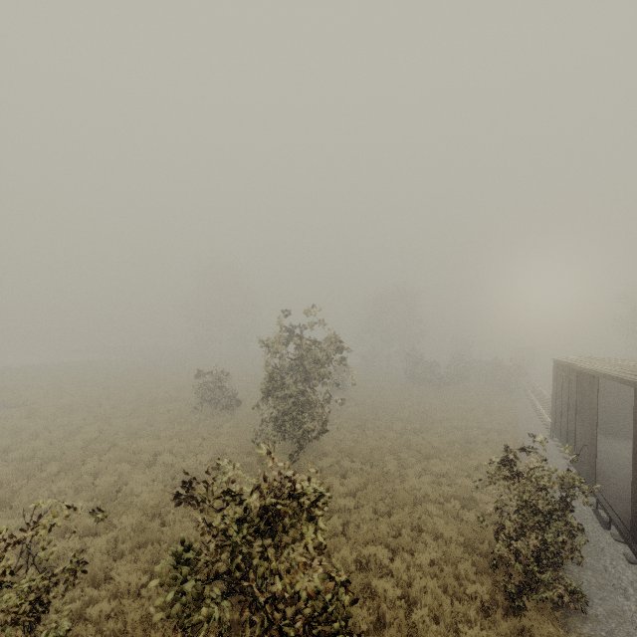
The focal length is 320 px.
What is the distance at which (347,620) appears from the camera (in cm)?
498

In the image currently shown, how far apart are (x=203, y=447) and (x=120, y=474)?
12.1 ft

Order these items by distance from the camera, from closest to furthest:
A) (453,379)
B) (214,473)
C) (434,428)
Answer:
(214,473)
(434,428)
(453,379)

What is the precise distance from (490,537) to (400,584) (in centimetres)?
348

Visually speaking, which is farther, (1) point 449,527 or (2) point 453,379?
(2) point 453,379

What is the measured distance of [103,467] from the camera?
39.7 ft

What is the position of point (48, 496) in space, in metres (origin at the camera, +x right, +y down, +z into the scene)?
(-8.76, 5.76, 10.33)

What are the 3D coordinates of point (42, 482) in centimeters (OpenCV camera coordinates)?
(-930, 551, 1072)

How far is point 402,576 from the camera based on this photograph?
7727 mm

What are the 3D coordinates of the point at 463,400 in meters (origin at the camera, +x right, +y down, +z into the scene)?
(13.27, 7.52, 29.19)

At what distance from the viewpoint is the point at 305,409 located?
13.2 meters

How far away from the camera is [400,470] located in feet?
46.4

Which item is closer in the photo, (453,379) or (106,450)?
(106,450)

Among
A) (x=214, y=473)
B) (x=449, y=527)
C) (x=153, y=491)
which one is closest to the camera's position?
(x=449, y=527)

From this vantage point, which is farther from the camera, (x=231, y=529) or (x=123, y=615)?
(x=123, y=615)

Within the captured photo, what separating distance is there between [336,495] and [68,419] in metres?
15.7

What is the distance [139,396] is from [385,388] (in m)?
22.8

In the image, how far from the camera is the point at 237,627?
21.1ft

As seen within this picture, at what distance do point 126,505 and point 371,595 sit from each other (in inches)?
305

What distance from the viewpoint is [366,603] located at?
6621mm

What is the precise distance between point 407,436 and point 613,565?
429 inches

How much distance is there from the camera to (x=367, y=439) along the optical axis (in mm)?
17234
